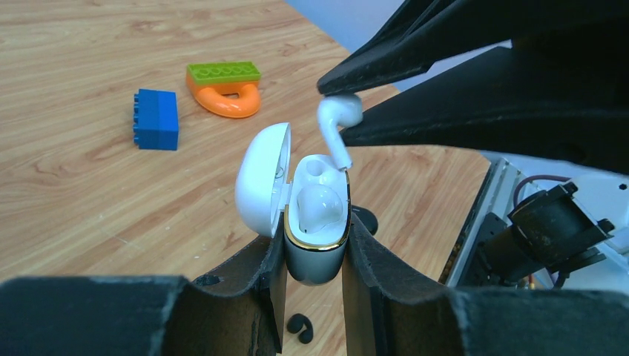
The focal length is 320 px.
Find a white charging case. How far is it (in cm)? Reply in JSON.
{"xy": [267, 194], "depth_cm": 9.6}
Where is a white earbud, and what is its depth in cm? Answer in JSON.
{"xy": [339, 113], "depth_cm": 12.2}
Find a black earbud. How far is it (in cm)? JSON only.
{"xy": [297, 322], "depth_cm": 28.7}
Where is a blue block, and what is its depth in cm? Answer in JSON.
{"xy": [156, 116], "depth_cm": 34.1}
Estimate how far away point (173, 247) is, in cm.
29.5
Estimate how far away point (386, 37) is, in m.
0.121
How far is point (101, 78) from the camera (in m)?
0.385
